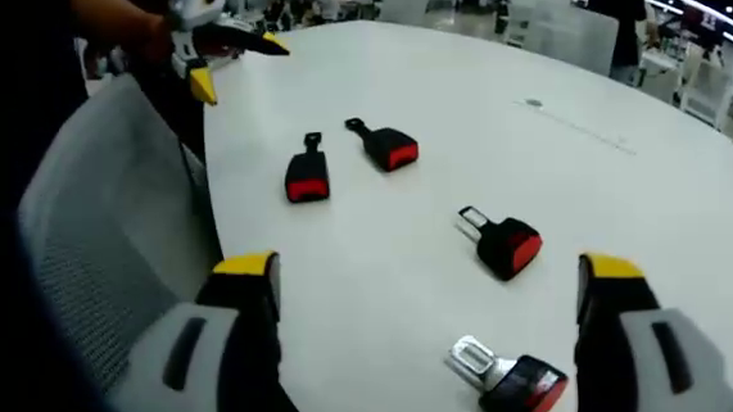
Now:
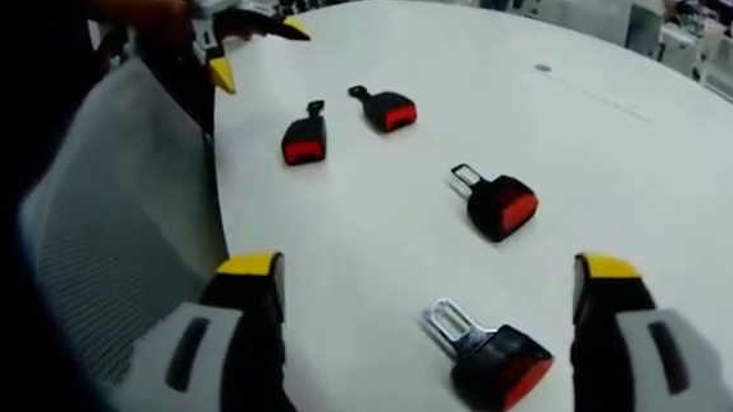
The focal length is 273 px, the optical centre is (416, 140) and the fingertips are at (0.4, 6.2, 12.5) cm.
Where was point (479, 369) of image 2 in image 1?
[505, 395]
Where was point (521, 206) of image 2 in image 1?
[528, 246]
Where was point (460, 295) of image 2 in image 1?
[478, 333]
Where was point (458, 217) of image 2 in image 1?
[468, 258]
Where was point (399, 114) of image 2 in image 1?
[402, 153]
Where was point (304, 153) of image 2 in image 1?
[308, 191]
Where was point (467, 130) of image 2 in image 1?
[468, 169]
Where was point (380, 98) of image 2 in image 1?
[381, 134]
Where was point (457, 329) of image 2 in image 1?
[480, 362]
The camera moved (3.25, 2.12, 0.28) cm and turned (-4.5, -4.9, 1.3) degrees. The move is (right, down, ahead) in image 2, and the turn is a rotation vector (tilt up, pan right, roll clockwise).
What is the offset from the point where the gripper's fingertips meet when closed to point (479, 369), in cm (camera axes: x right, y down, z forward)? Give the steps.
Match in image 1: (505, 395)
Lens distortion: too large to triangulate
Depth by eye ≈ 10.6 cm
Right of the camera ≈ 3.4 cm
Down from the camera ≈ 12.4 cm
From the fingertips = (right, down, depth) − fingertips = (3.4, 12.4, 10.6) − (0.4, 6.2, 12.5) = (3.0, 6.2, -1.9) cm
Is that point where the fingertips would close? no
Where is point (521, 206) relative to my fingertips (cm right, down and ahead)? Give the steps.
Match in image 1: (528, 246)
Lens distortion: too large to triangulate
Depth by eye ≈ 20.3 cm
Right of the camera ≈ 8.4 cm
Down from the camera ≈ 5.2 cm
From the fingertips = (right, down, depth) − fingertips = (8.4, 5.2, 20.3) − (0.4, 6.2, 12.5) = (8.0, -1.0, 7.8) cm
Is that point where the fingertips would close? no
